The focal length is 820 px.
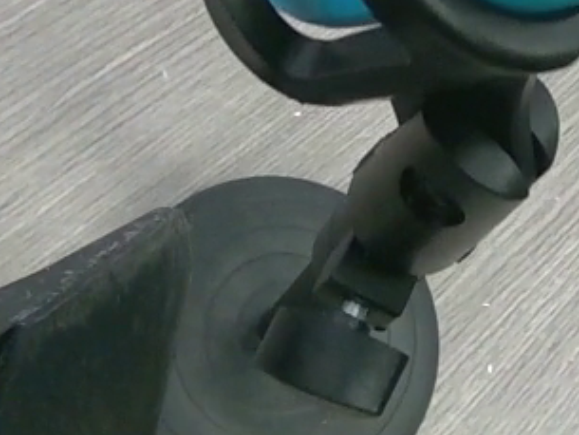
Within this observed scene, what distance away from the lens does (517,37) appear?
76 mm

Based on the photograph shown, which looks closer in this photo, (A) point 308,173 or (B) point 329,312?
(B) point 329,312

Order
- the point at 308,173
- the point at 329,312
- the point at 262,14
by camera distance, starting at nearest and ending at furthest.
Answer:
the point at 262,14
the point at 329,312
the point at 308,173

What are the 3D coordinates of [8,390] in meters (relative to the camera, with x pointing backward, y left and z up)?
(-0.094, 0.029, -0.018)

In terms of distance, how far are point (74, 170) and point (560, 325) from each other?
0.186 m

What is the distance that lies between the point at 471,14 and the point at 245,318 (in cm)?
21.1

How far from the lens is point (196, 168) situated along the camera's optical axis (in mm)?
304

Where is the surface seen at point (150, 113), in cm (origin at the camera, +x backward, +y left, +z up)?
(-30.7, 4.9, 3.8)

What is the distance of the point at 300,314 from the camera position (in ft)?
0.502

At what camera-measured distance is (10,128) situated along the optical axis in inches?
11.71

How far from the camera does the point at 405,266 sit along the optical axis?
144 millimetres

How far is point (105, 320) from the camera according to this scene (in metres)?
0.118

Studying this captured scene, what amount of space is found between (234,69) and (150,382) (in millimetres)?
198

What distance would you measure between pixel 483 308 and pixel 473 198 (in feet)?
0.646

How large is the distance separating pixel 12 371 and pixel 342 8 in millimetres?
54

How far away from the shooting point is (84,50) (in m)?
0.310

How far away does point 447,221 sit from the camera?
12.5 cm

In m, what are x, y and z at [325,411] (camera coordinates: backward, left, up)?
(-0.278, -0.013, -0.063)

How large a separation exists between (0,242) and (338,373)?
0.558 feet

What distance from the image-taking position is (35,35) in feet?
1.014

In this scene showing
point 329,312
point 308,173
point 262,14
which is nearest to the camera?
point 262,14
